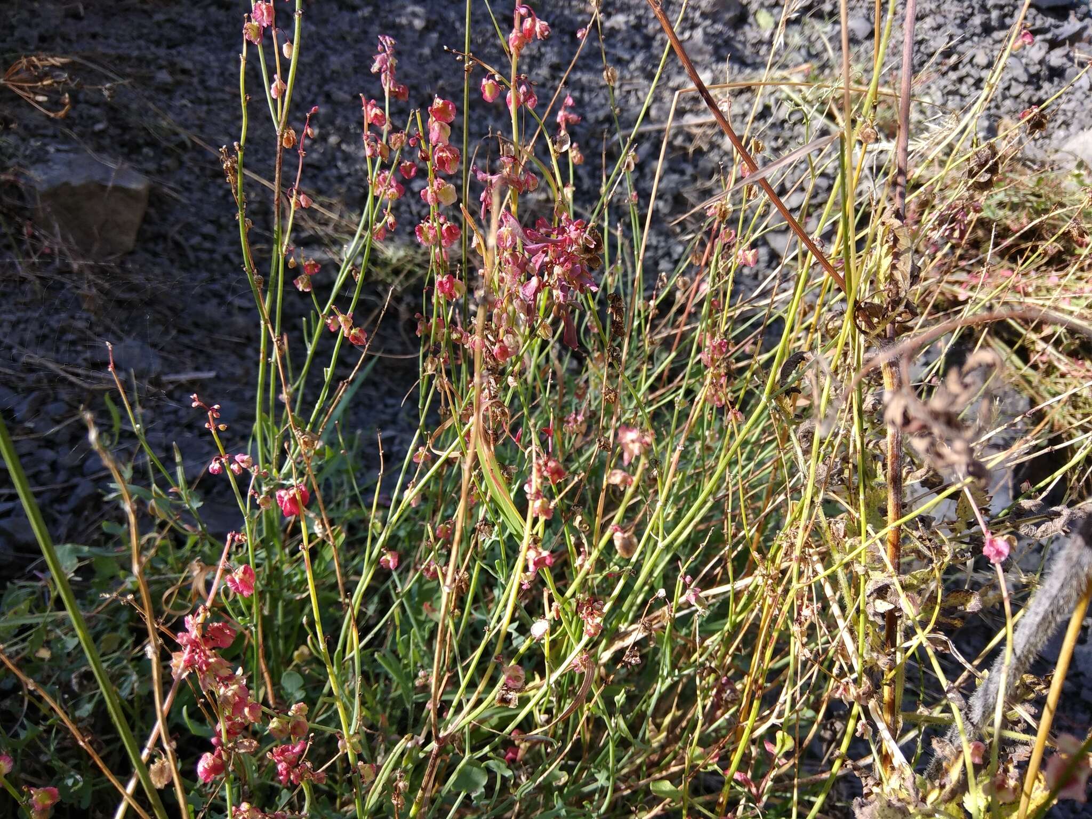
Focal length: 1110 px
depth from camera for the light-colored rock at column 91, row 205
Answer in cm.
The z-distance from the camera to the light-colored rock at column 91, row 205 is 55.3 centimetres.
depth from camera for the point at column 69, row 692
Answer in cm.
The z-distance from the camera to the point at column 69, row 692 is 36.3 centimetres.
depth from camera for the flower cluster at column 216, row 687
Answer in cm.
The z-distance from the camera to the flower cluster at column 216, row 687 is 25.8 centimetres.
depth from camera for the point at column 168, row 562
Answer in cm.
The z-distance from the camera to the point at column 168, row 562 is 39.1 centimetres.
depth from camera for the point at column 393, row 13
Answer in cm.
The z-distance from the camera to the point at column 393, row 13 is 75.5 centimetres.
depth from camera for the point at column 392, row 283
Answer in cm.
The z-distance from the camera to the point at column 392, row 283 is 56.4 centimetres.
